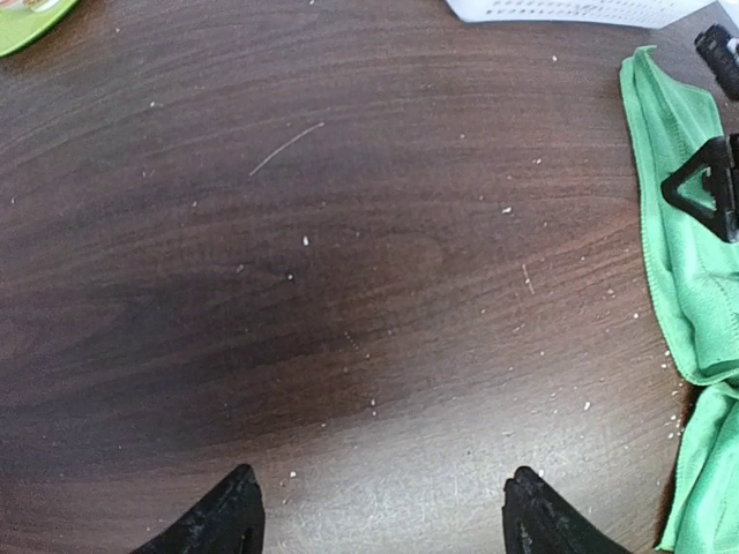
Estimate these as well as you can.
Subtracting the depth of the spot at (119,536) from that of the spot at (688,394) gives 0.055 m.
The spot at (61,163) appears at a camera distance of 0.201 m.
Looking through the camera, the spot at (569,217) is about 0.231 m away.
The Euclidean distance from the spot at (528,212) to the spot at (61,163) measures 0.320 m.
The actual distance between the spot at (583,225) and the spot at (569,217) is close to 0.012 m.
